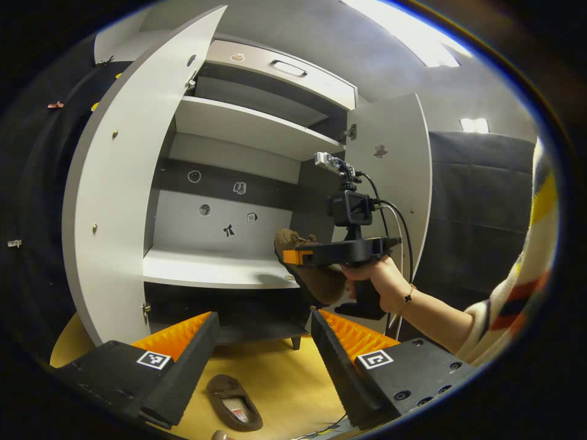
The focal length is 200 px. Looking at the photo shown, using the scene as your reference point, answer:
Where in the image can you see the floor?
[234,402]

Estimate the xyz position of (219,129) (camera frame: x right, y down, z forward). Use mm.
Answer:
(-216, -321, 511)

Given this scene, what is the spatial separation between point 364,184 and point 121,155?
0.487m

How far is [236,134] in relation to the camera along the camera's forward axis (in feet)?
1.797

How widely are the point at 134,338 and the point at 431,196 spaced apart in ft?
1.979

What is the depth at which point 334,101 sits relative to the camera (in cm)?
51.2

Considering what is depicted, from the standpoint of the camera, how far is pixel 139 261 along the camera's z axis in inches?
10.66

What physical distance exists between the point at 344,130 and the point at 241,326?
0.751 m

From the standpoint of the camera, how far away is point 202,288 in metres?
0.611

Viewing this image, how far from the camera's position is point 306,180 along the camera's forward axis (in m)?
0.722

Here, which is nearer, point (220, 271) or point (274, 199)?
point (220, 271)

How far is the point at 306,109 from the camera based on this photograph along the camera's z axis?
0.609 metres

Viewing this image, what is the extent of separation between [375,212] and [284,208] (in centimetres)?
40.9

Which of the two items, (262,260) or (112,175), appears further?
(262,260)

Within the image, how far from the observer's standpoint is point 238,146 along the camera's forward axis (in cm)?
64.5

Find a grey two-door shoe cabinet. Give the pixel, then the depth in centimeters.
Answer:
(235, 128), 50.2 centimeters

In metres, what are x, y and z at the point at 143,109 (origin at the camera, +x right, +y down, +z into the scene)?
(-0.171, -0.155, 0.146)

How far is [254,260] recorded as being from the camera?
61.8 cm

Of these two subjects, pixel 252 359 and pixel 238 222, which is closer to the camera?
pixel 252 359
